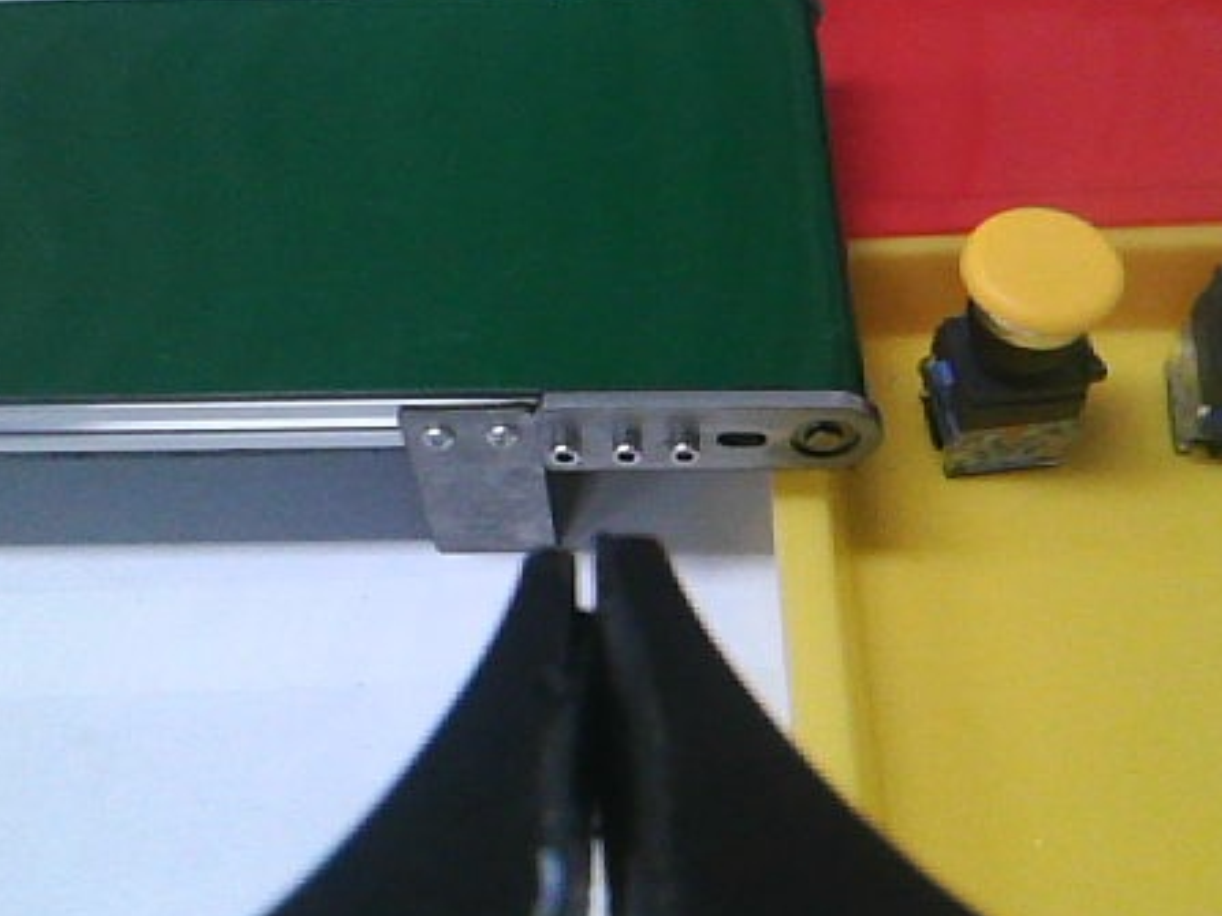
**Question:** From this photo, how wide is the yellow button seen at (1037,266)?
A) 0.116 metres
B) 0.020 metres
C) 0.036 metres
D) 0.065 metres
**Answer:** C

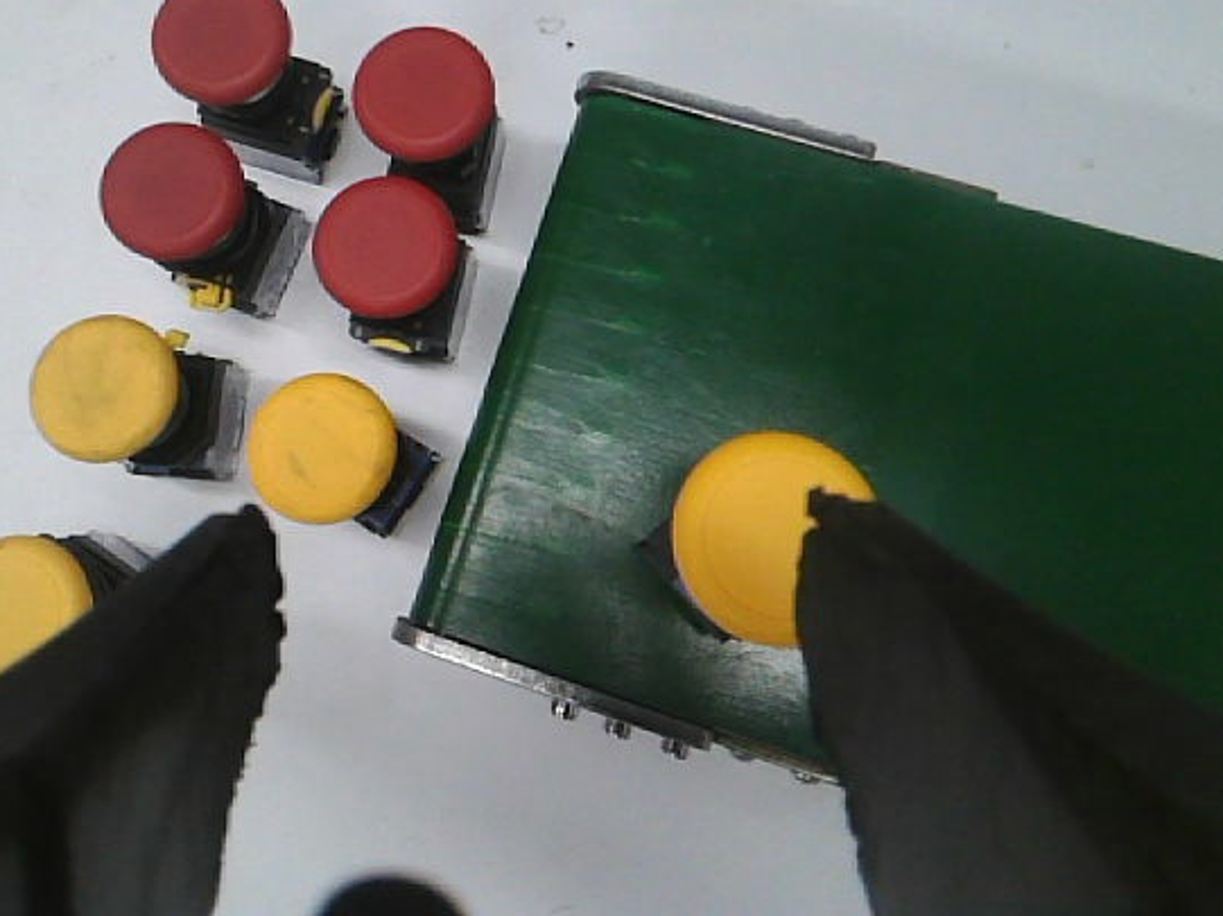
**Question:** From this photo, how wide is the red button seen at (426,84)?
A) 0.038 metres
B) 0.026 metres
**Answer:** A

